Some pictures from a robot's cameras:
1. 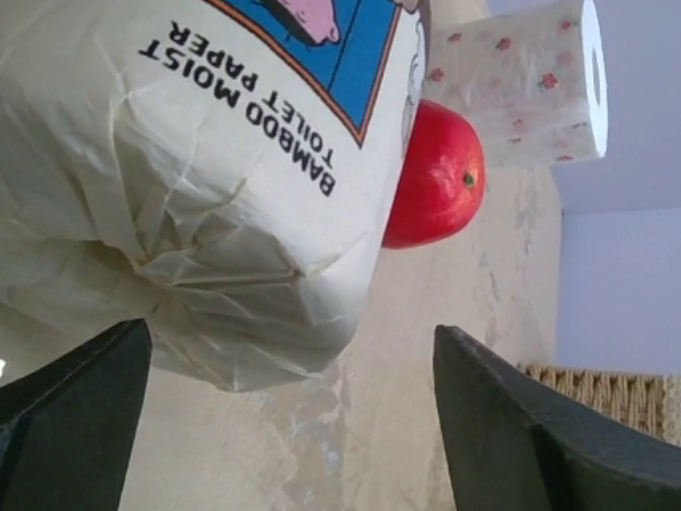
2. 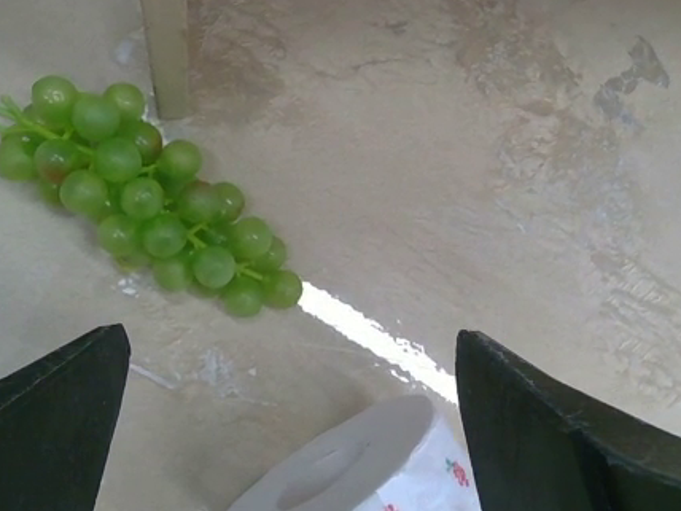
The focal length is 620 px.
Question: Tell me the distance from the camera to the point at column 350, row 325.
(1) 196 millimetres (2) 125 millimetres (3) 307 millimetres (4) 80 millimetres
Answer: 3

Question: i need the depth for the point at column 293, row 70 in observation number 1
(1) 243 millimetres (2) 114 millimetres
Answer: 2

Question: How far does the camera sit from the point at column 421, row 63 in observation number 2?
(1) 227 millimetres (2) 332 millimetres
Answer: 2

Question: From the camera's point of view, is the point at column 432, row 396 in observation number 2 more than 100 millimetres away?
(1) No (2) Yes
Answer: 2

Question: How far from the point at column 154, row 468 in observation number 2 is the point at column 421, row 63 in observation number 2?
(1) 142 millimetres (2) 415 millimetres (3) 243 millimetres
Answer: 3

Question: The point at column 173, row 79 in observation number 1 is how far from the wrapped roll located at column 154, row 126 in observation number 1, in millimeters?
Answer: 9 millimetres

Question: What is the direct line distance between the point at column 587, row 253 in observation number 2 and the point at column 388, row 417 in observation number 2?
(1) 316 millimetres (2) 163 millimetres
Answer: 2

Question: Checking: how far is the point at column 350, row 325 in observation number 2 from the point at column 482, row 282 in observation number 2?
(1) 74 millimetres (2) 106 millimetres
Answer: 1

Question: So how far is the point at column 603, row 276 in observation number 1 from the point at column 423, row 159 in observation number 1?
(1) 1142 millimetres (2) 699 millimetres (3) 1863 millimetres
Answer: 2

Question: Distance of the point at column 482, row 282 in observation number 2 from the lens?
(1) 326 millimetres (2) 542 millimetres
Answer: 1

